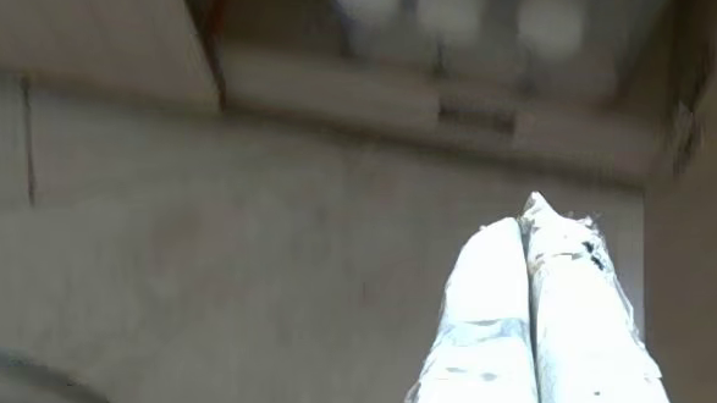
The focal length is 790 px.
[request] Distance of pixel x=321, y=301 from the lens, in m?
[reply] 0.743 m
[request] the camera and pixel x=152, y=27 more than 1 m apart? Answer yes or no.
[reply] No
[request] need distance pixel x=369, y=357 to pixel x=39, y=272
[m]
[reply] 0.318 m
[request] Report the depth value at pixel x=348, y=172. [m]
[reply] 0.804 m
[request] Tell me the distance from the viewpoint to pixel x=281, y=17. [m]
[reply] 0.778 m
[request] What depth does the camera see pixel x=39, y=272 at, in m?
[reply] 0.766 m
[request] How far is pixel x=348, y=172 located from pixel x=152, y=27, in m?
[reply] 0.231 m
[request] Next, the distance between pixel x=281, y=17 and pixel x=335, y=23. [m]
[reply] 0.055 m
